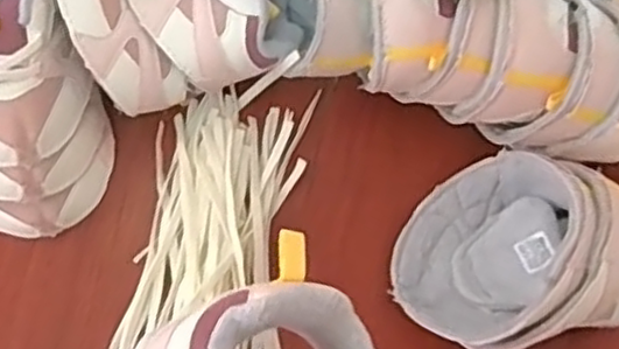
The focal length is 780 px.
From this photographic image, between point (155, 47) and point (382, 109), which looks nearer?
point (155, 47)

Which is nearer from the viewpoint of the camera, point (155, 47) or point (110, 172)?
point (155, 47)

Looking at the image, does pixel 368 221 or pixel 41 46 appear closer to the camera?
pixel 41 46

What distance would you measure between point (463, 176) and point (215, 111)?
17.2cm

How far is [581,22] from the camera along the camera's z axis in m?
0.454

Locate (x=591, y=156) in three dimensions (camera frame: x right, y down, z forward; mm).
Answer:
(174, -12, 492)

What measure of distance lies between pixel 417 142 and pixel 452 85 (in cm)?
6.8

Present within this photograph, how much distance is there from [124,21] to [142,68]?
0.032 meters

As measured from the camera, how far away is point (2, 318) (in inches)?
19.99

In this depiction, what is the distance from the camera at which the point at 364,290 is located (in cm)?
50.7

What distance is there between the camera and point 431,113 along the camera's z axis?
1.759 ft

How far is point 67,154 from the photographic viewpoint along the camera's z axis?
49.6 centimetres

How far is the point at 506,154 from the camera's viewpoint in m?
0.495

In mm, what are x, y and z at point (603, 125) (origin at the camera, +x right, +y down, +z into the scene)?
(173, -30, 467)

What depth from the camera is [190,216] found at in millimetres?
513

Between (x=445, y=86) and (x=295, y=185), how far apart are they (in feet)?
0.408

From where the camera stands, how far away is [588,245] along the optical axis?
443mm

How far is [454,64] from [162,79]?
184 mm

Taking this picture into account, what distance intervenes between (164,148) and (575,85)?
0.269 m

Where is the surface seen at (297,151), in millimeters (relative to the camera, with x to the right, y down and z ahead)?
(-8, -17, 543)

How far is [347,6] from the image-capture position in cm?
47.2
